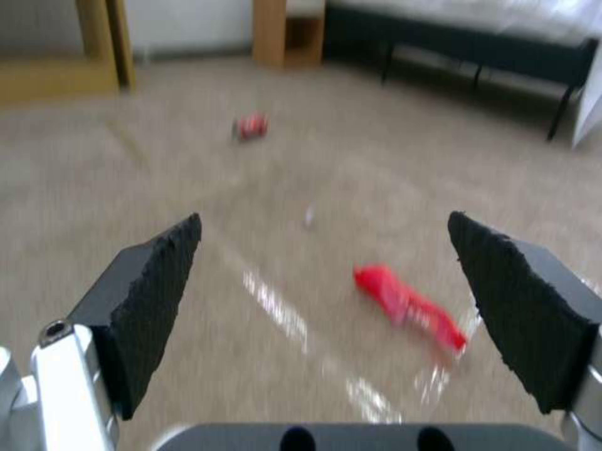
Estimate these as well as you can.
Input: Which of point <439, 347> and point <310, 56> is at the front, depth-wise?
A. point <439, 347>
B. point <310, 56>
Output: A.
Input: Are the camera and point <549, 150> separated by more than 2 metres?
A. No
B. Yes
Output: A.
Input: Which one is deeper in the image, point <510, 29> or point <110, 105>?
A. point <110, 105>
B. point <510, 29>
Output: B.
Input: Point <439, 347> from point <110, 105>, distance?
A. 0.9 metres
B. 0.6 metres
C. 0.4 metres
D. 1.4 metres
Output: D.
